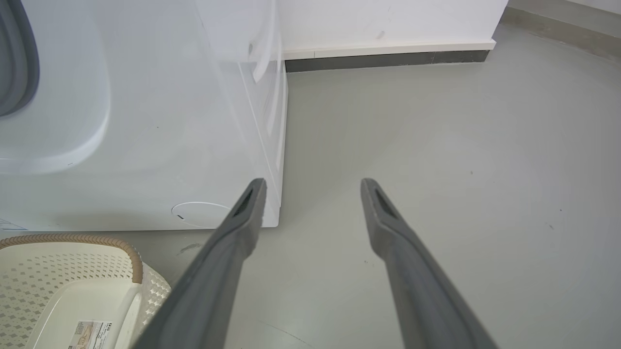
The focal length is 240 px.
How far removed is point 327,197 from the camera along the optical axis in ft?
1.748

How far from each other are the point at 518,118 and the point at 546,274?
1.446 feet

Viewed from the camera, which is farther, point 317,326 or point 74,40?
point 317,326

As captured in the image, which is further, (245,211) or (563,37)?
(563,37)

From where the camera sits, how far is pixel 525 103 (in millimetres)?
679

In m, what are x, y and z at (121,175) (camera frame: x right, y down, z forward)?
(-0.250, 0.005, 0.311)

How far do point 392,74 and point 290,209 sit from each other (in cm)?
58.8

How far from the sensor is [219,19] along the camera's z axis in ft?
0.658

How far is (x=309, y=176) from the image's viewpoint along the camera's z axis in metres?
0.571

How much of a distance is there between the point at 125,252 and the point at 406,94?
2.534ft

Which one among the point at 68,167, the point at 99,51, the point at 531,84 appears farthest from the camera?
the point at 531,84

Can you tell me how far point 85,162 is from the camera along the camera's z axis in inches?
11.28

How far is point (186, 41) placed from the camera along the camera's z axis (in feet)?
0.578

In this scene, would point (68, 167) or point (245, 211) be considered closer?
point (245, 211)

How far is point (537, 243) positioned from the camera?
439 mm

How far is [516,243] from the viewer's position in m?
0.443

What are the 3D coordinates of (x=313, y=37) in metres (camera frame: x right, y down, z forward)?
(0.012, -0.434, 0.768)

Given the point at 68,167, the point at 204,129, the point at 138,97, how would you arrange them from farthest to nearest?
1. the point at 68,167
2. the point at 204,129
3. the point at 138,97

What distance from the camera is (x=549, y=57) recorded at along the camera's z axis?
0.817 m

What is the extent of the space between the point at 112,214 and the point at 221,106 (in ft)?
1.139

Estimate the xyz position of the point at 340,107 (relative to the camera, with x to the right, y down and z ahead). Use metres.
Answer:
(0.093, -0.193, 0.719)

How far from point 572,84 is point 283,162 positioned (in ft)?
3.145

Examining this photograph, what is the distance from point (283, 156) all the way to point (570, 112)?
827 millimetres
